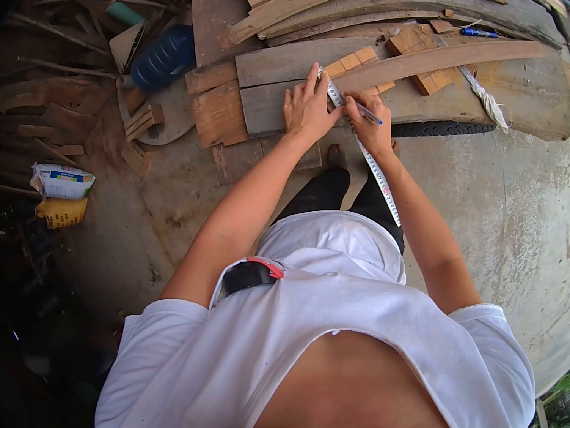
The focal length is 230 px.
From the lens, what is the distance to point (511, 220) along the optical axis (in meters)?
0.938

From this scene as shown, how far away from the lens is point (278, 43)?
44.6 cm

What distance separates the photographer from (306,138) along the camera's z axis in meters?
0.368

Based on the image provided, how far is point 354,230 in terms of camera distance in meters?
0.362

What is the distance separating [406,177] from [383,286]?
22.0 cm

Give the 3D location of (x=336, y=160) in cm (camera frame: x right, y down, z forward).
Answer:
(25.2, -26.9, 112.4)

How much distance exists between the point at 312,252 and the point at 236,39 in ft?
1.610

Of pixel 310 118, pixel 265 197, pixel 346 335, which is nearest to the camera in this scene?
pixel 346 335

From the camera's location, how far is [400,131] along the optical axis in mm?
594

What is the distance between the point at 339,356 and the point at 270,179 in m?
0.240

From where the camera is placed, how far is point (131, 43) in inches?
33.31

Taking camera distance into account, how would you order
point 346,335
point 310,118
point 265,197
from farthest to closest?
point 310,118
point 265,197
point 346,335

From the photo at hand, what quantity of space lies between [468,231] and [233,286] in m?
1.432

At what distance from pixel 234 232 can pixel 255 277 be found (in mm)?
91

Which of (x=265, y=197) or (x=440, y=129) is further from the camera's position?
(x=440, y=129)

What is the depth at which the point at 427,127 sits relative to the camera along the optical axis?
0.537 meters

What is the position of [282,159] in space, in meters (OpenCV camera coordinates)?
(-0.005, -0.083, 0.350)

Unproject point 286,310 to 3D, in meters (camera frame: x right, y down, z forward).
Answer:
(0.000, 0.075, 0.173)

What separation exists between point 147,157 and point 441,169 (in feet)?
6.105

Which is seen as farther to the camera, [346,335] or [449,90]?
[449,90]

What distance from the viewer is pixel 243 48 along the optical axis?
1.605 feet

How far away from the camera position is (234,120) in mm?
555

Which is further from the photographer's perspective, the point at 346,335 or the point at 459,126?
the point at 459,126
